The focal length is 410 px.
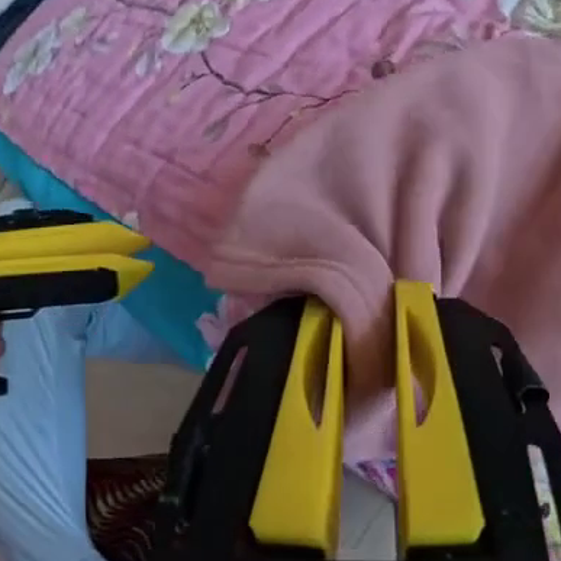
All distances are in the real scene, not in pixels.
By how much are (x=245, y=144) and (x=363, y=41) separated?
17.1 cm

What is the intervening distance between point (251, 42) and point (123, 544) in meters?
0.578

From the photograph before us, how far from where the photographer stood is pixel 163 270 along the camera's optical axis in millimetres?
402

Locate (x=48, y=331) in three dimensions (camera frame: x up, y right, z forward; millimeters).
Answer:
(-58, -280, 454)

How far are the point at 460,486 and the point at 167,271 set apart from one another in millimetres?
372

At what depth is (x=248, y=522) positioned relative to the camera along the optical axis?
0.062m

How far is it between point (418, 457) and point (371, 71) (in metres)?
0.391

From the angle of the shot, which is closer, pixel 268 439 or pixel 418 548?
pixel 418 548

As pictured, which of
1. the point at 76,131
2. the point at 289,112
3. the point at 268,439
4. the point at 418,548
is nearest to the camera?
the point at 418,548

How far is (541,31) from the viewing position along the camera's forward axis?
33.4 centimetres

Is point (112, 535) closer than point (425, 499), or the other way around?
point (425, 499)

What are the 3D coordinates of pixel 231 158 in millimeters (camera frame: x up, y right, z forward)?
(114, -49, 379)

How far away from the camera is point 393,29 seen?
38.1 centimetres

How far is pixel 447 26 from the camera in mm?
365

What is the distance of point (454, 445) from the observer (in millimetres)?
66

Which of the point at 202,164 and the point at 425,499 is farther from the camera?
the point at 202,164

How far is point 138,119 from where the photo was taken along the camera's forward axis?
0.438 meters

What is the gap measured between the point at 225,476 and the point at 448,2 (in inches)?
20.37

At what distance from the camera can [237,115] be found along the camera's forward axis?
394mm

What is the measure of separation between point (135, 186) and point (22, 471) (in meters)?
0.320

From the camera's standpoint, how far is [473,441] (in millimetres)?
65

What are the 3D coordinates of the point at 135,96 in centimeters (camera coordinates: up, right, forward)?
(21.6, -18.0, 45.2)

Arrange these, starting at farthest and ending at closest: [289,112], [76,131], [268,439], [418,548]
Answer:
[76,131] → [289,112] → [268,439] → [418,548]
